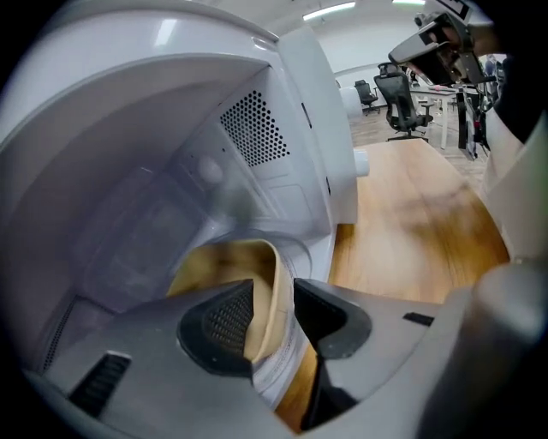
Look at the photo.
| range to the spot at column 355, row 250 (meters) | 0.17 |
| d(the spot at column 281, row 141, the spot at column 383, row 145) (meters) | 0.44 |
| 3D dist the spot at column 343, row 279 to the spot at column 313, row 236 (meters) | 0.08 |
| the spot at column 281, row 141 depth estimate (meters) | 0.10 |
